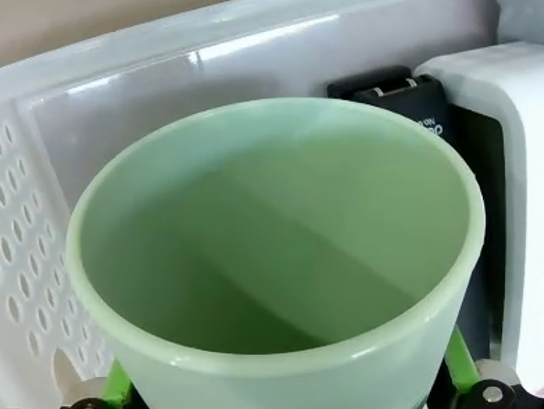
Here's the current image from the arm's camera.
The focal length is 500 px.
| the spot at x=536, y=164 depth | 13.7 centimeters |
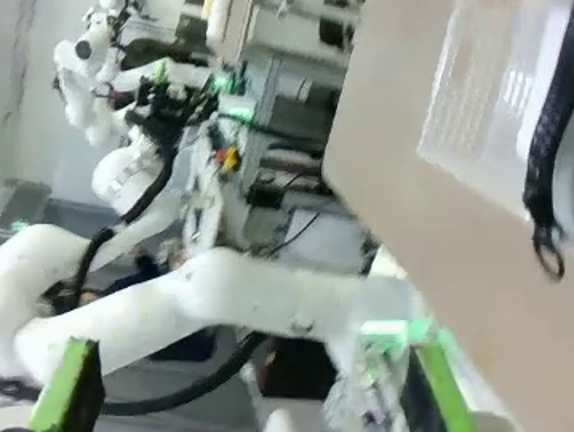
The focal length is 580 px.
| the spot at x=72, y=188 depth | 527.6 centimeters |
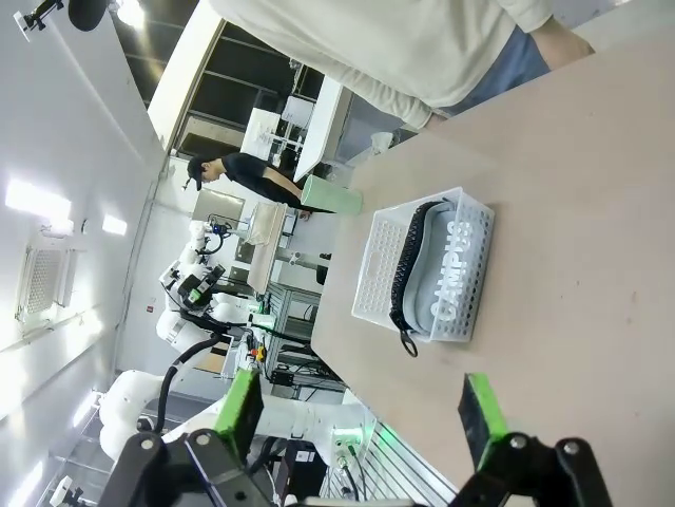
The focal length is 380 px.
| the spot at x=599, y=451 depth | 26.8 centimeters |
